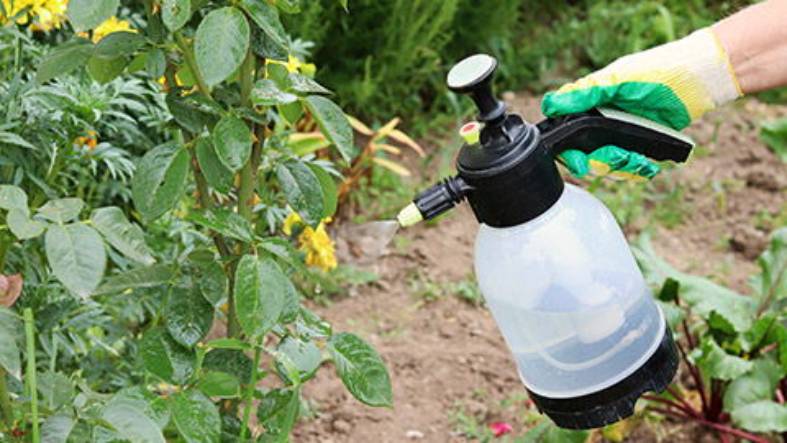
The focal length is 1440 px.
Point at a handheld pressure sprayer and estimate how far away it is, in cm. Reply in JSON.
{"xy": [556, 255], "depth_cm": 110.0}
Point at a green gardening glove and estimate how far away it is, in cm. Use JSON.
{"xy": [648, 95], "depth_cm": 116.0}
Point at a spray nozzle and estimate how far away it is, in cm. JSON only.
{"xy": [433, 200], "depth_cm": 107.1}
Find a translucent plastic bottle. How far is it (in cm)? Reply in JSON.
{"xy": [569, 297], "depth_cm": 110.5}
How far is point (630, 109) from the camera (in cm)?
115.8
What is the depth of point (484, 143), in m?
1.06
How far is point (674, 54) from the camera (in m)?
1.20
